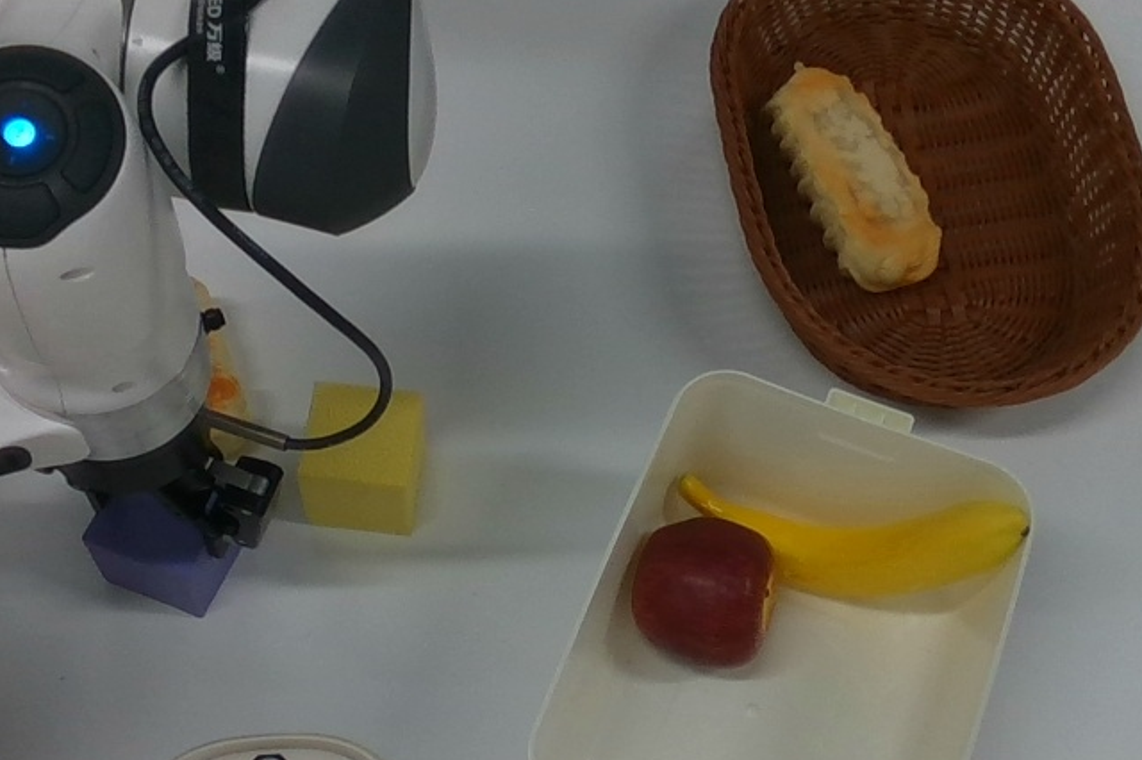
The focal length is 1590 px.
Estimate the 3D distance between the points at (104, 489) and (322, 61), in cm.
23.8
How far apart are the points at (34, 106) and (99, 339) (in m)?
0.09
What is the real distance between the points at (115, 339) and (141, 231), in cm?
5.0
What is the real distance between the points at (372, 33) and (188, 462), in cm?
23.1
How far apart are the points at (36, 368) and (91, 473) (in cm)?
11.1
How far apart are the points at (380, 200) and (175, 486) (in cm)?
21.0
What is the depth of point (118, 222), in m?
0.54
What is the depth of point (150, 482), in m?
0.72
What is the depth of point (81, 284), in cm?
55.2
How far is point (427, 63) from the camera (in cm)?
62.1
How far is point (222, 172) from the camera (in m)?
0.61
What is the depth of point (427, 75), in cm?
62.0
